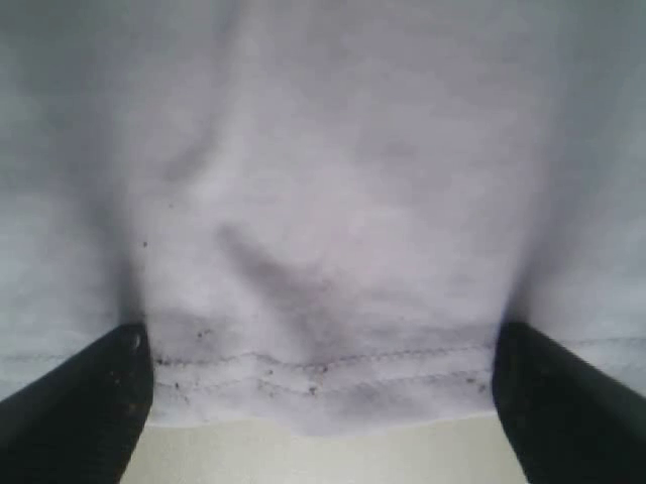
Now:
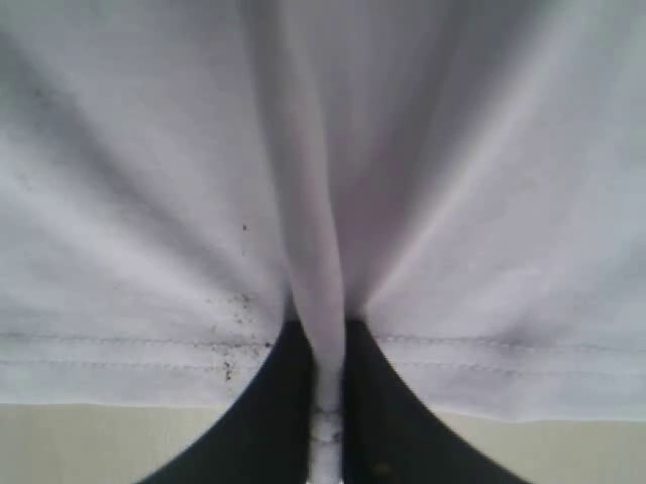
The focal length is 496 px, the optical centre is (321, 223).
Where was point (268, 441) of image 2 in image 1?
on the gripper
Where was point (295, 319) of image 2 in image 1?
moved
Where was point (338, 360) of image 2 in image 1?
moved
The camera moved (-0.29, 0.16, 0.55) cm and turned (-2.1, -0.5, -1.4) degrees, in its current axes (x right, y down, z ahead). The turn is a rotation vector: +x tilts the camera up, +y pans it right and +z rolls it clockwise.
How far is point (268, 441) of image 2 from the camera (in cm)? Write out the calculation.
Match in image 1: it moves with the camera, so can't triangulate
Depth by eye ~ 7.0 cm
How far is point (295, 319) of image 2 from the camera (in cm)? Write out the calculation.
Match in image 1: it moved, so can't triangulate
Depth by eye ~ 11.4 cm
